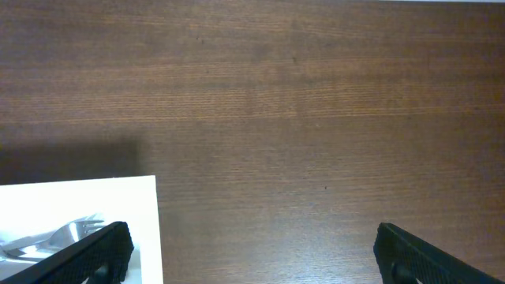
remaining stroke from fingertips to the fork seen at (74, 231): 13.3 cm
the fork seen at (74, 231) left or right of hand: left
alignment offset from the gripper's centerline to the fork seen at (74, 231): left by 18.9 cm, down by 12.9 cm
